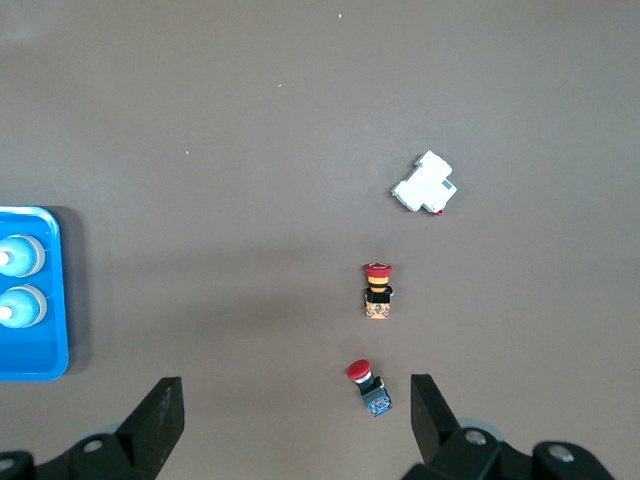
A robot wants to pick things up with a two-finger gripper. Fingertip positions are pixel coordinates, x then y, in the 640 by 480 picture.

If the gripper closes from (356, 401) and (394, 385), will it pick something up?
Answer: Yes

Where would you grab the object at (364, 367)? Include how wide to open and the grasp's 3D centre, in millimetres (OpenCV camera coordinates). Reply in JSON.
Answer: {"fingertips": [[354, 394], [387, 375]], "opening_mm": 58, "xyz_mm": [74, 219, 591]}

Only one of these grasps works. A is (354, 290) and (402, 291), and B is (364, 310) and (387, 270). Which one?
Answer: A

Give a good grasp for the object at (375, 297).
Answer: [[359, 288], [397, 289]]

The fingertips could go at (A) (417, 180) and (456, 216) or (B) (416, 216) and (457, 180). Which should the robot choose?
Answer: B

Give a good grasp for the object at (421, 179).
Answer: [[403, 168], [447, 207]]

